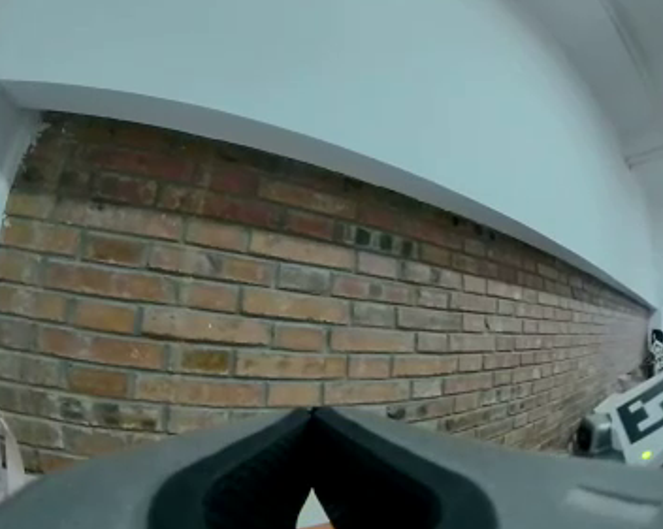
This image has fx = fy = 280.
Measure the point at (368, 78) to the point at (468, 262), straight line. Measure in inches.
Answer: approx 22.7 in
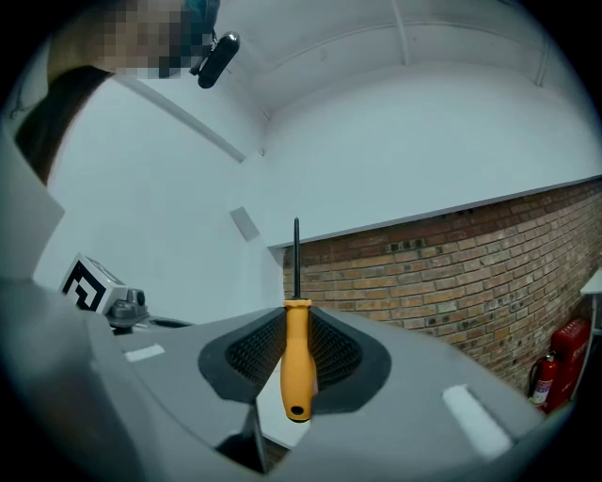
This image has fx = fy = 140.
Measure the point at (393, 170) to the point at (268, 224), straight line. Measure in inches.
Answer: approx 32.8 in
